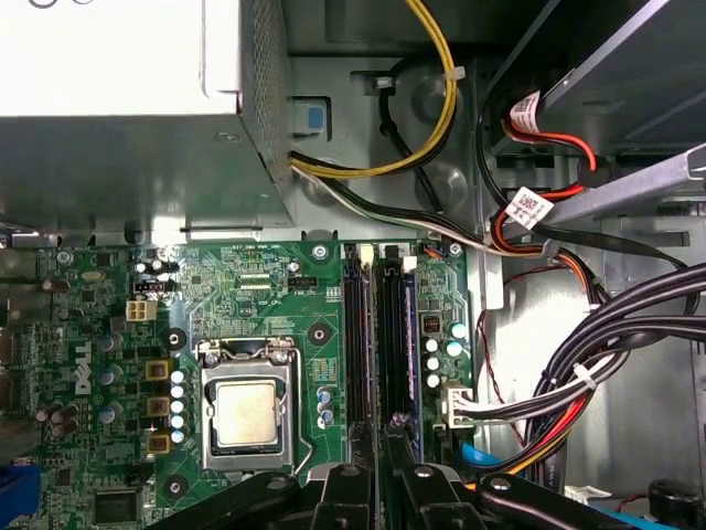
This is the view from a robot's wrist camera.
A straight line from the spot at (x=543, y=309) to the CPU socket near (x=245, y=412) would be 17.6 centimetres long.
distance from the spot at (x=129, y=457) to the spot at (x=227, y=456) is roughly 5.1 centimetres
From the lens, the CPU socket near (x=245, y=412) is about 22.1 centimetres away.
The straight-line distance between the spot at (x=249, y=374) and the spot at (x=41, y=444) is 11.2 centimetres.
The nearer to the camera, of the spot at (x=519, y=122) and the spot at (x=249, y=374), is the spot at (x=519, y=122).
Going straight from the spot at (x=109, y=348) to the spot at (x=519, y=122) covers 22.6 centimetres.
The picture puts the spot at (x=41, y=444) at a depth of 21.9 centimetres.
